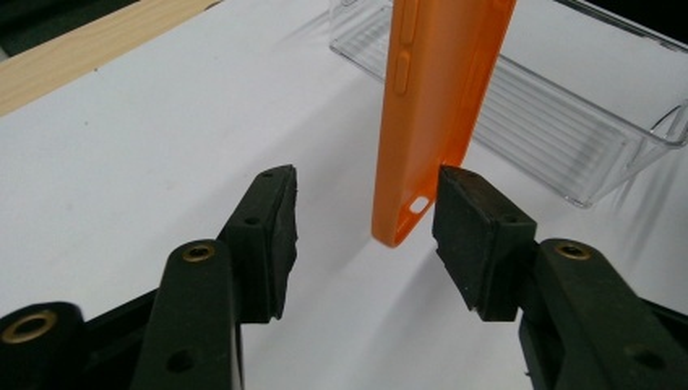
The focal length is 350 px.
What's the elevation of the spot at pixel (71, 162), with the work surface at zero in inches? It's 0.0 inches up.
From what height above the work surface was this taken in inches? The camera is at 8.3 inches.
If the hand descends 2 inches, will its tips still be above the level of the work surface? Yes
